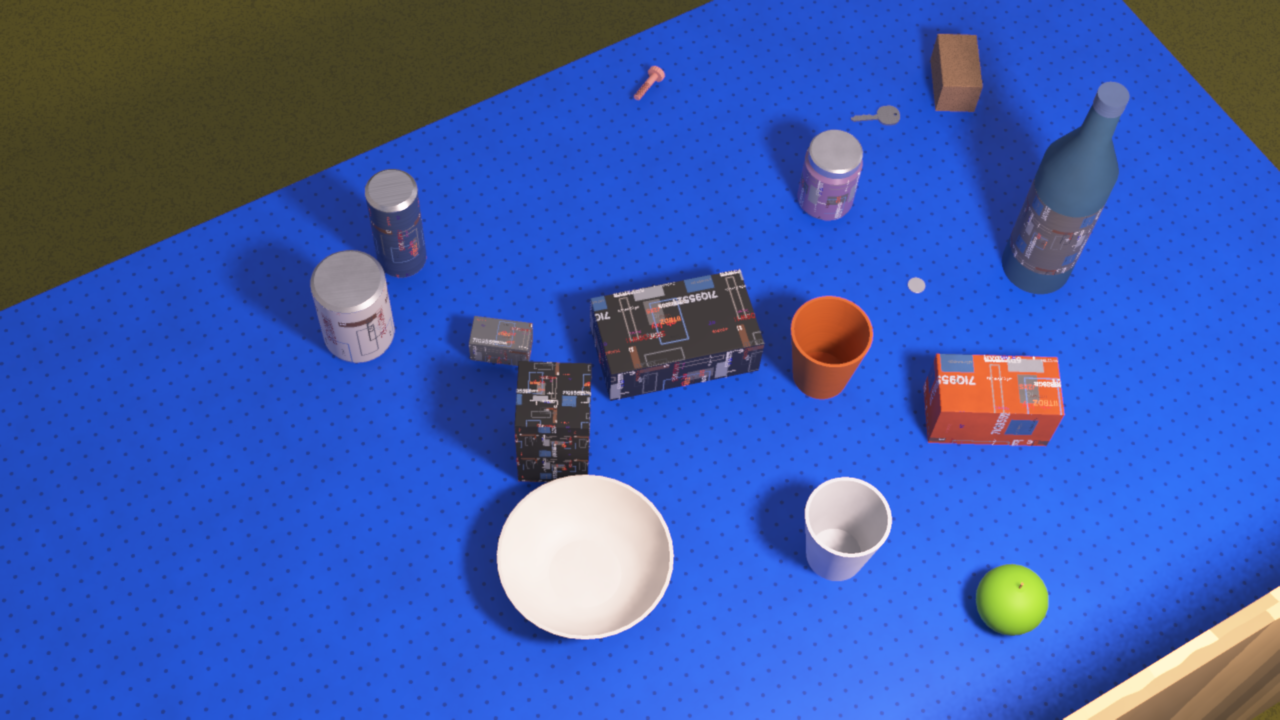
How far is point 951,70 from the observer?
6.269ft

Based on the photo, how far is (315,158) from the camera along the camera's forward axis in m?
2.682

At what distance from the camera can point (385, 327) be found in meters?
1.725

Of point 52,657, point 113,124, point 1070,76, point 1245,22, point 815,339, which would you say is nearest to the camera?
point 52,657

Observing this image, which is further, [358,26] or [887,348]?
[358,26]

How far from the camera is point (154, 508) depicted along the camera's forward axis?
1.666m

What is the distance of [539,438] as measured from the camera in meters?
1.607

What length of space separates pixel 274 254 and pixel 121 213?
91.2cm

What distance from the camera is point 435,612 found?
1.624 m

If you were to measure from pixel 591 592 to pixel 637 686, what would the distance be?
0.103 meters

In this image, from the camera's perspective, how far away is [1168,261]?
1852 mm

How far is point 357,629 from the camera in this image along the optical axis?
5.292 feet

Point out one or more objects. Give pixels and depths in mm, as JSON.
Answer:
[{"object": "box", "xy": [956, 72], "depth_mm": 1910}]

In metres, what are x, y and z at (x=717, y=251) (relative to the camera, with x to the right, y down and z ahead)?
(0.085, -0.119, 1.837)

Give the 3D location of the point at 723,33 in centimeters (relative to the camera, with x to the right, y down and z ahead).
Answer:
(9.9, -38.6, 198.5)

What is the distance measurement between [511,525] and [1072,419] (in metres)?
0.598

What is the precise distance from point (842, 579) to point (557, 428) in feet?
1.056

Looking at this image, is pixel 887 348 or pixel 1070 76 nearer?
pixel 887 348
